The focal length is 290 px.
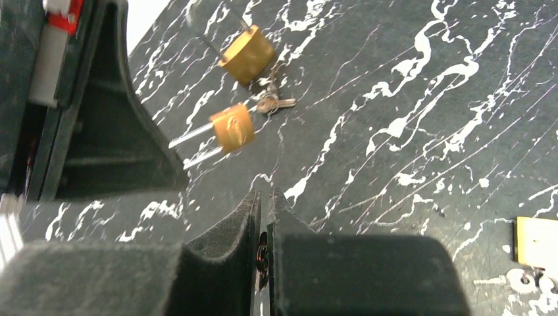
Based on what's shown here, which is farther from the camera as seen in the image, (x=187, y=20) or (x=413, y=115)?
(x=187, y=20)

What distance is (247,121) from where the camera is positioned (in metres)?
0.197

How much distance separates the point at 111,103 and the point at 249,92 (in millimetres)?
218

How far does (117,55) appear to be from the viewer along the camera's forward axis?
0.122m

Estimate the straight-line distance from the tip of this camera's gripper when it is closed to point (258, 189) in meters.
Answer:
0.149

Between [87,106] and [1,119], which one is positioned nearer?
[1,119]

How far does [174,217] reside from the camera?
333mm

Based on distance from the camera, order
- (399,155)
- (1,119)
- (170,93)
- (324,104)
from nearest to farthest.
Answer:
(1,119) < (399,155) < (324,104) < (170,93)

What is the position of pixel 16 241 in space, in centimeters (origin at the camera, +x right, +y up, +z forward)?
(-42.2, -13.0, 45.3)

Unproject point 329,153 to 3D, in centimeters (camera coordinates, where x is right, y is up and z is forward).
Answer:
(4.8, 0.7, 27.6)

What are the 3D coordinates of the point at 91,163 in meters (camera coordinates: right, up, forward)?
(-0.089, -0.001, 0.134)

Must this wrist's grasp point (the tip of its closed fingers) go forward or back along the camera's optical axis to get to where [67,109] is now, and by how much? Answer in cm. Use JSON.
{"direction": "back", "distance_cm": 3.4}

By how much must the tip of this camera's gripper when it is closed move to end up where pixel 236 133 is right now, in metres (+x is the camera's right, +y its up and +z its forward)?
(-0.022, 0.036, 0.048)

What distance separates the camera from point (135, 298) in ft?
0.097

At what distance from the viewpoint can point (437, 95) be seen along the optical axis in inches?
9.84

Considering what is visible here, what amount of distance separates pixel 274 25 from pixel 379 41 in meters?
0.135

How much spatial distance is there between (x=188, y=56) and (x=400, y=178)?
12.86 inches

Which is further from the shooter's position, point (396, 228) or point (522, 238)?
point (396, 228)

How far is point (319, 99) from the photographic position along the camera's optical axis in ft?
0.976

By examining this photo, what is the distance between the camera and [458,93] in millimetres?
243

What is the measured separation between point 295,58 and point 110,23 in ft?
0.771

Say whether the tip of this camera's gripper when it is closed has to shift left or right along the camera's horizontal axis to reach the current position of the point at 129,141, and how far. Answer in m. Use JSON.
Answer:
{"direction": "left", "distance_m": 0.070}

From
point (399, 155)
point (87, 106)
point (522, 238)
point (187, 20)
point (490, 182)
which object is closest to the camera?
point (87, 106)

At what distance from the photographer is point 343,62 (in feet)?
0.978

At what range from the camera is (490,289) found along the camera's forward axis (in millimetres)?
199

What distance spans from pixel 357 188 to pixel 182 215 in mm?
200
